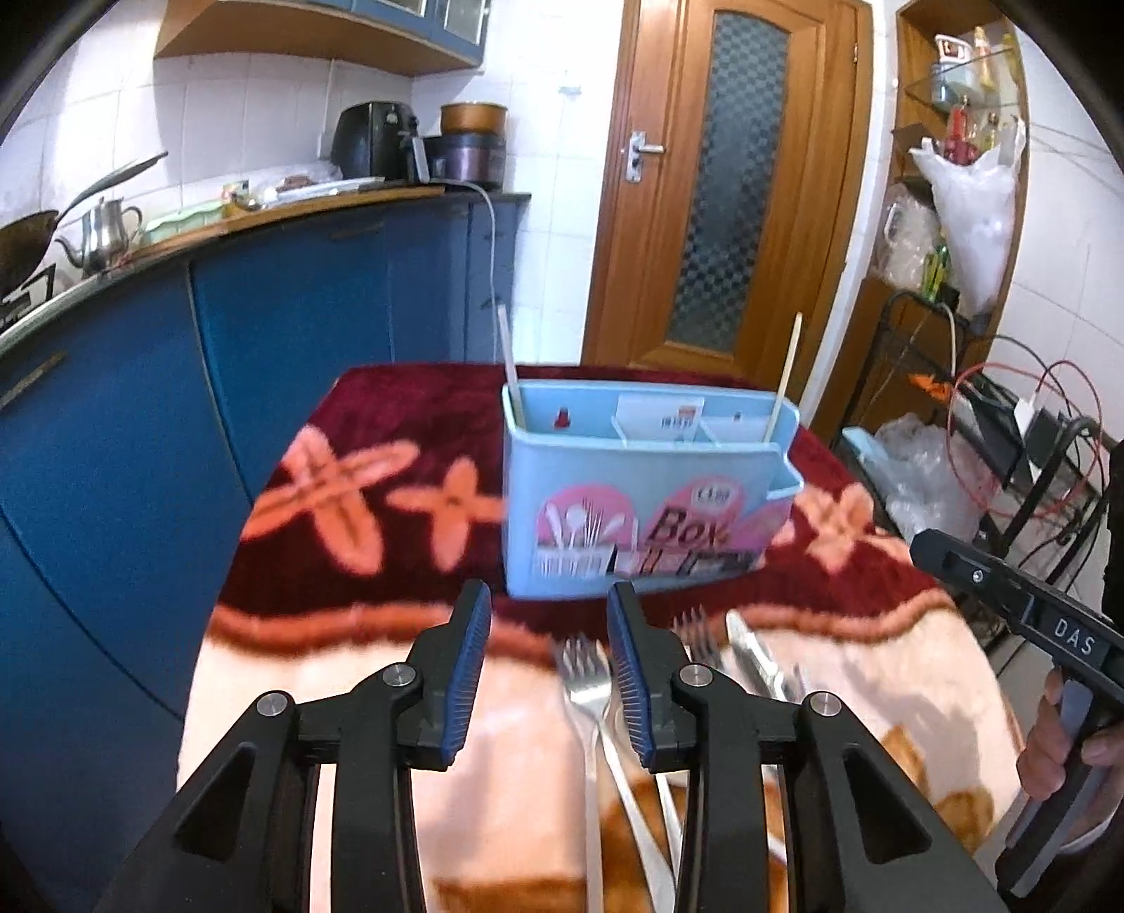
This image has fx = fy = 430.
<question>For the blue utensil box, is its width over 7.6 centimeters? Reply YES or NO.</question>
<answer>YES</answer>
<question>I want to know how far the blue utensil box is from the camera. Report lengths in centimetres. Leave out the unit.</question>
<answer>21.6</answer>
